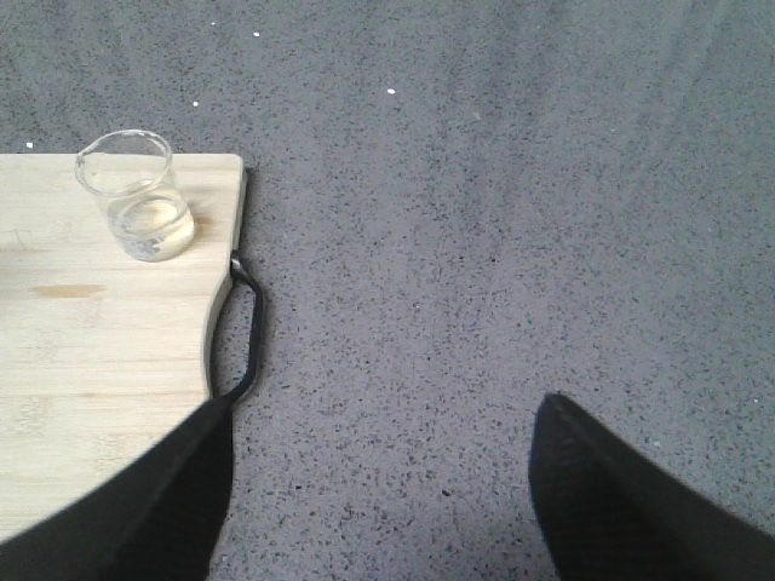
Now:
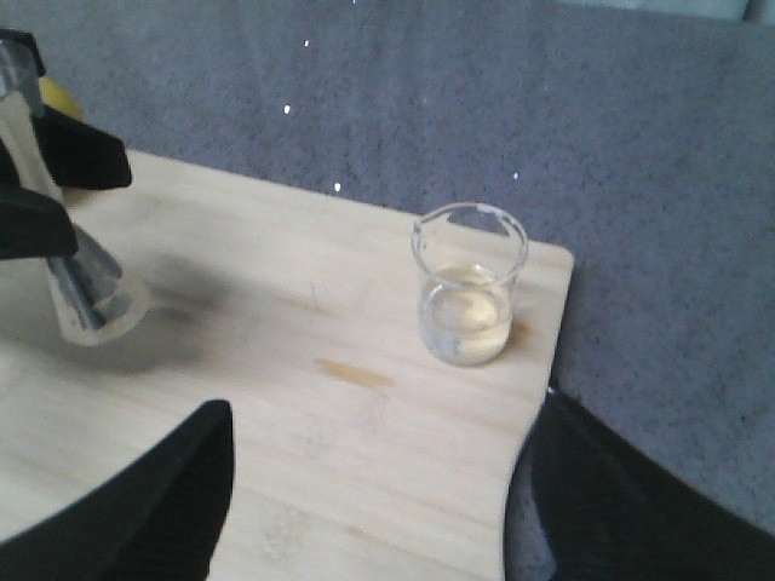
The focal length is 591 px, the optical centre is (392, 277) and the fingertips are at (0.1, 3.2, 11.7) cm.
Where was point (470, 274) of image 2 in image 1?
[144, 189]
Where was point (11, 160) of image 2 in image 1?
out of view
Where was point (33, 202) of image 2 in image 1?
out of view
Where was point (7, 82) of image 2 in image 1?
out of view
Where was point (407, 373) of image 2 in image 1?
[115, 277]
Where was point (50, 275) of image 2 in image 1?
out of view
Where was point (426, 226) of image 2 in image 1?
[88, 159]
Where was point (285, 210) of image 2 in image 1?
out of view
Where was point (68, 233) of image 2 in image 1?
out of view
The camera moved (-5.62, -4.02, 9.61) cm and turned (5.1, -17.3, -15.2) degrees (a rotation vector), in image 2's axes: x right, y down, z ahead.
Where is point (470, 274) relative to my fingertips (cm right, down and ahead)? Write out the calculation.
In image 1: (144, 189)
Lens distortion: small
Corrected for the turn = (144, 189) rotated by (-5.1, 17.3, 15.2) degrees = (357, 212)
Disparity in x = 357 - 470 = -113 px
Pixels from centre = 357 - 392 = -35 px
Depth = (focal length · move right - pixels from centre · move ahead) / disparity = (591 · (-5.62) - (-35) · 9.61) / (-113) = (-3321.42 - (-336.35)) / (-113) = -2985.07 / (-113) = 26.4 cm
Right of the camera = (x - centre x) · depth / focal length = (470 - 392) · 26.4 / 591 = 3.5 cm
Down from the camera = (y - centre y) · depth / focal length = (274 - 277) · 26.4 / 591 = -0.1 cm
From the fingertips = (right, down, depth) - fingertips = (3.5, -0.1, 26.4) - (0.1, 3.2, 11.7) = (3.4, -3.3, 14.7) cm
Between the fingers? no
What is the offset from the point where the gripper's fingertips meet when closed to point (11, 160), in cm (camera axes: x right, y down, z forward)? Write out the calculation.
In image 1: out of view, so can't triangulate
Depth by eye ≈ 19.1 cm
Right of the camera = (x - centre x) · depth / focal length = (11 - 392) · 19.1 / 591 = -12.3 cm
Down from the camera = (y - centre y) · depth / focal length = (160 - 277) · 19.1 / 591 = -3.8 cm
From the fingertips = (right, down, depth) - fingertips = (-12.3, -3.8, 19.1) - (0.1, 3.2, 11.7) = (-12.4, -7.0, 7.4) cm
Between the fingers? no
